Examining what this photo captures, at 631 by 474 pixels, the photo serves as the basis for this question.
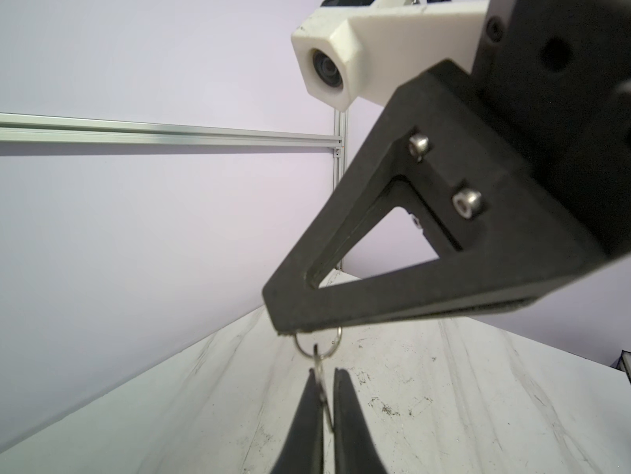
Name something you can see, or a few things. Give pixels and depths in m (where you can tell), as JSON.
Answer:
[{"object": "small key ring", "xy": [316, 344]}, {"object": "thin metal key", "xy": [322, 385], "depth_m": 0.084}]

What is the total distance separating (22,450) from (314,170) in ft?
2.348

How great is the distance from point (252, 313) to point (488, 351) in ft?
1.741

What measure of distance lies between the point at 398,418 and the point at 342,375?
402mm

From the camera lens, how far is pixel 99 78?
1.270 feet

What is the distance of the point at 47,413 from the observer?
1.433 feet

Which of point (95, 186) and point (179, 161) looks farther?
point (179, 161)

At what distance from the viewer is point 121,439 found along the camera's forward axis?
0.392 meters

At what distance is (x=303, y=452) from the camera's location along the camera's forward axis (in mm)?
62

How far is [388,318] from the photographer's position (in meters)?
0.073

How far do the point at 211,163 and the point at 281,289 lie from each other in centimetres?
52.4

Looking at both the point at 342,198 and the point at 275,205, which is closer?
the point at 342,198

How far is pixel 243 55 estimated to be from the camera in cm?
53.8

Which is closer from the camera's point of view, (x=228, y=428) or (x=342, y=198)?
(x=342, y=198)

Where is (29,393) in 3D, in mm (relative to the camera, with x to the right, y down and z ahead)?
(-413, 212, 417)

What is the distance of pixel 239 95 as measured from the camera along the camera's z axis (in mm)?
550

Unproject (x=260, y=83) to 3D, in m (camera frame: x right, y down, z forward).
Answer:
(-0.116, -0.309, 0.580)

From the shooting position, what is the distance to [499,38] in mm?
65
